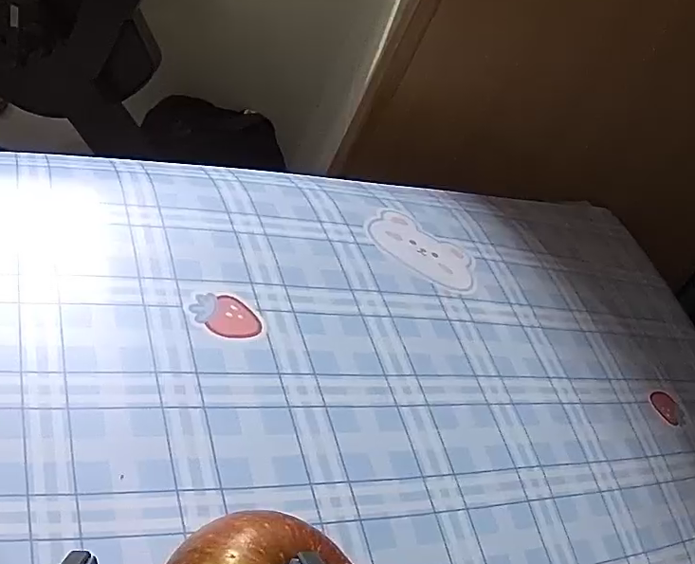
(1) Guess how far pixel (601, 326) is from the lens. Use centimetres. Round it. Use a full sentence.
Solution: The range from the camera to pixel (601, 326) is 41 centimetres.
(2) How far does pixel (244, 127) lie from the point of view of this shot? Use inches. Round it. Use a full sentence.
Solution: The camera sees pixel (244, 127) at a depth of 46 inches.
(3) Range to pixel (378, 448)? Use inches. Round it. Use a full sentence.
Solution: Along the camera's viewing axis, pixel (378, 448) is 11 inches out.
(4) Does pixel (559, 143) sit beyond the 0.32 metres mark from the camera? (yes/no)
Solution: Yes
